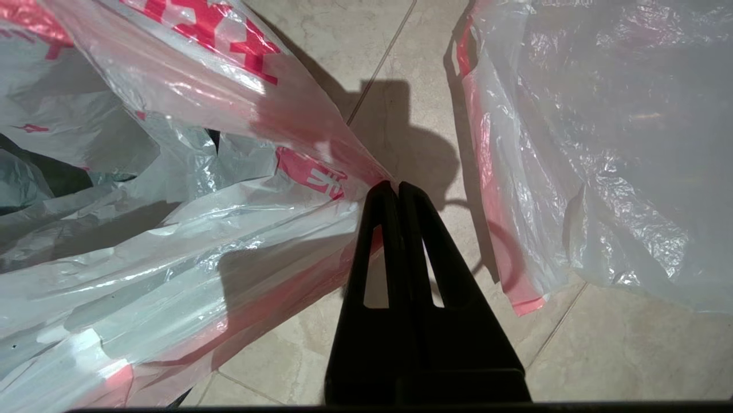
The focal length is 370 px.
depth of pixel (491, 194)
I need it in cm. approx. 29.6 cm
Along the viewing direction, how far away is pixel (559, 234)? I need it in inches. approx. 10.9 in
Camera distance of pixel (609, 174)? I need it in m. approx. 0.284 m
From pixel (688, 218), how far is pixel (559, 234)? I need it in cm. approx. 11.3 cm
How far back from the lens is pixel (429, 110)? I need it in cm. approx. 36.5 cm
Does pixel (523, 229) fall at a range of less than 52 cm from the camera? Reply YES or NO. YES
